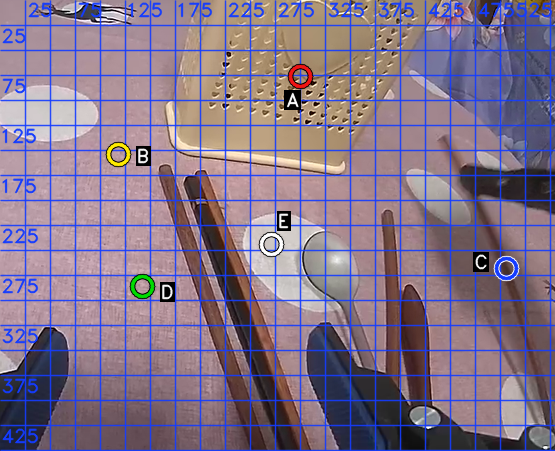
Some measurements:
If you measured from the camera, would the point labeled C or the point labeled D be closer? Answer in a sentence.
When the point labeled C and the point labeled D are compared by distance to the camera, the closer is the point labeled D.
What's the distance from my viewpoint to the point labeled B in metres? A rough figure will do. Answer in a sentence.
Looking through the camera, the point labeled B is about 0.25 m away.
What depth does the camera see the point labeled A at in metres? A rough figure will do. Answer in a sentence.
In this image, the depth of the point labeled A is roughly 0.26 m.
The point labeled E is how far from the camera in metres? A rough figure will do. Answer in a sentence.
The distance between the lens and the point labeled E is 0.25 m.
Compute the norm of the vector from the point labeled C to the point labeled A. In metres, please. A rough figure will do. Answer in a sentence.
Between the point labeled C and the point labeled A, the distance is 0.24 m.
